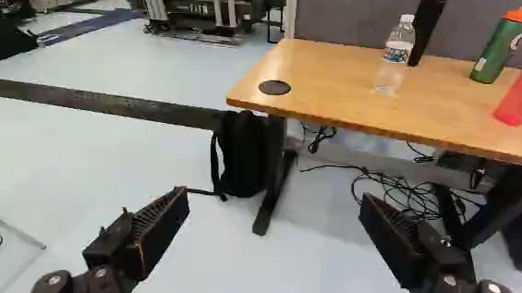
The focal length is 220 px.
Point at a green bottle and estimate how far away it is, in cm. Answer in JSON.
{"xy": [515, 25], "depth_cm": 59.0}
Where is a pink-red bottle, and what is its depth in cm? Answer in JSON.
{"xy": [520, 106], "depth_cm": 49.8}
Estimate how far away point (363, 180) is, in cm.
128.4
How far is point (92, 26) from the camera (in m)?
3.73
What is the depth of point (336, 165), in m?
1.37
